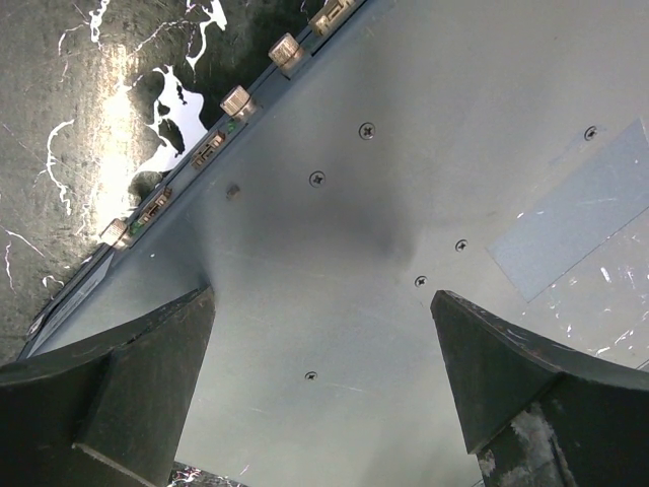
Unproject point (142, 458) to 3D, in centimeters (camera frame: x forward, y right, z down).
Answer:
(9.5, -4.5, 5.1)

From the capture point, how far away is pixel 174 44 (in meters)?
0.146

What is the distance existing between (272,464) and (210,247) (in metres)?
0.137

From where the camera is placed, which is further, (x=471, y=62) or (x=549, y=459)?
(x=471, y=62)

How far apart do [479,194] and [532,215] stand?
0.033m

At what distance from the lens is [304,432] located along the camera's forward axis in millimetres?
205

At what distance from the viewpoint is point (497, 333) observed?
3.91 inches

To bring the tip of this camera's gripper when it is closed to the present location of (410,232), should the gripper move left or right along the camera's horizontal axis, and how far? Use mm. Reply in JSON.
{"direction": "right", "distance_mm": 36}

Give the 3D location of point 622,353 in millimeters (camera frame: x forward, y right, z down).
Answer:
(244, 185, 66)

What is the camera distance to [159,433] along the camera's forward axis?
0.105 meters

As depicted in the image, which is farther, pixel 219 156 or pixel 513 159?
pixel 513 159

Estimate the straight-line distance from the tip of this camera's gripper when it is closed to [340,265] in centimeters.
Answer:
1.7

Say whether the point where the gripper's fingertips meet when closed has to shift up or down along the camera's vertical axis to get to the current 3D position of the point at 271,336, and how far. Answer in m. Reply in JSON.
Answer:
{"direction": "down", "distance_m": 0.018}

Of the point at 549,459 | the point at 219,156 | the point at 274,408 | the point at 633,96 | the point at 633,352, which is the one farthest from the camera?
the point at 633,352

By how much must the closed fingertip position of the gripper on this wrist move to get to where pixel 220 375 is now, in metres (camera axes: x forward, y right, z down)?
(0.022, -0.044, 0.037)

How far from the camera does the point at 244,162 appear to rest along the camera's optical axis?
0.129 m

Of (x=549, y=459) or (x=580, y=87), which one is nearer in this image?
(x=549, y=459)

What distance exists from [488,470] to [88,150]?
0.578 feet

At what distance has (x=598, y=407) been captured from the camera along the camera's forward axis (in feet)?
0.203

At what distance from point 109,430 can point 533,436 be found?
0.087m

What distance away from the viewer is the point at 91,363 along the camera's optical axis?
7.4cm

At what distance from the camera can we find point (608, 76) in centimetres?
14.8

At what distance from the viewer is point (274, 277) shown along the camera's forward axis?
6.04 inches

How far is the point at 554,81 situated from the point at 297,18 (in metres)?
0.099

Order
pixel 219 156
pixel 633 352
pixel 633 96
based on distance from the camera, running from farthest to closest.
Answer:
1. pixel 633 352
2. pixel 633 96
3. pixel 219 156

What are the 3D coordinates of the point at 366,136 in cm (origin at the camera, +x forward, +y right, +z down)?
(13.5, 1.4, -3.8)

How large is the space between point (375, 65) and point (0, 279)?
0.181m
